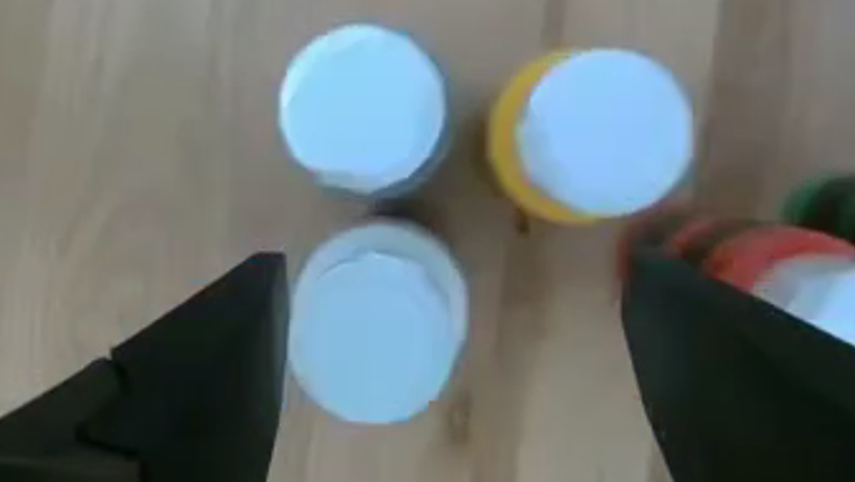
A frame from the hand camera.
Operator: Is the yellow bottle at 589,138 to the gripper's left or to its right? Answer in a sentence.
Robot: Relative to the end effector, the yellow bottle at 589,138 falls on the right.
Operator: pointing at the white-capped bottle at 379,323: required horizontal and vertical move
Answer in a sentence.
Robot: Depth aside, aligning with the white-capped bottle at 379,323 needs a move of 9 mm to the left and 16 mm down.
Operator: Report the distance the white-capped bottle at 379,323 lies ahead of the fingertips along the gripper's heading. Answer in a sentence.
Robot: In the pointing direction, the distance still to close between the jaws and the white-capped bottle at 379,323 is 15 mm.
